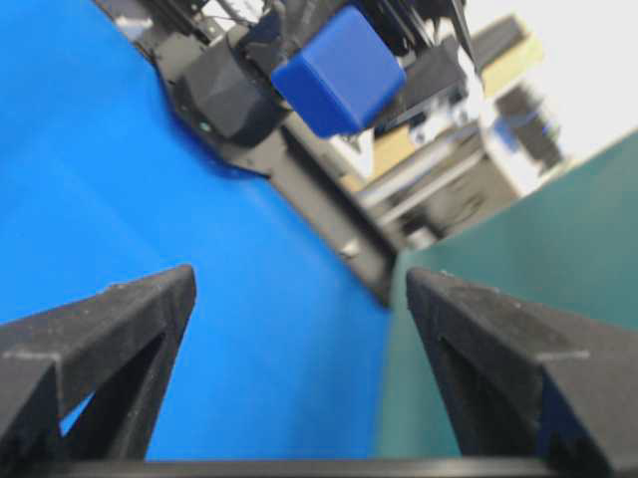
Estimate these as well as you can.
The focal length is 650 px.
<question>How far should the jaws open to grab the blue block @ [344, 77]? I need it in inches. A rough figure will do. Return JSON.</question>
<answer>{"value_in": 2}</answer>
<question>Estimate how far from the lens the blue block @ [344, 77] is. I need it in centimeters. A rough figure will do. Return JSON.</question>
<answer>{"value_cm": 28}</answer>
